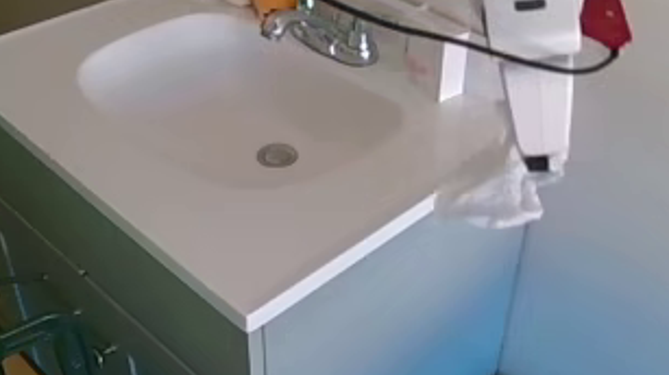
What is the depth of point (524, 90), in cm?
60.5
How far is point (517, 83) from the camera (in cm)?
60.4
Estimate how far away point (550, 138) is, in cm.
62.2
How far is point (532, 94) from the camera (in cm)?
60.5
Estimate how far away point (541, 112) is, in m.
0.611
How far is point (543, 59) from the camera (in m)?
0.601
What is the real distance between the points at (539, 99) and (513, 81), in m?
0.023
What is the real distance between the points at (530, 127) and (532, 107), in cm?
1.6
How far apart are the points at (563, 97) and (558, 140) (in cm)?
3.6
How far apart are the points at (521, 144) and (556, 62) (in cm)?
6.8
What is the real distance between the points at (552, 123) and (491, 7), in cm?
9.4
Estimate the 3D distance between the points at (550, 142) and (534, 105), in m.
0.034
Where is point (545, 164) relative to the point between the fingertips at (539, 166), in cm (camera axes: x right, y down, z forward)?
0.3, -0.2, -1.3
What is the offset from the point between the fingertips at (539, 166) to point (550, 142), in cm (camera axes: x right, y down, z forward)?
-2.1, -1.9, -14.3
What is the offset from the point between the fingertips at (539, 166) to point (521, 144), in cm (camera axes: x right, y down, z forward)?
-4.1, -1.7, -13.9
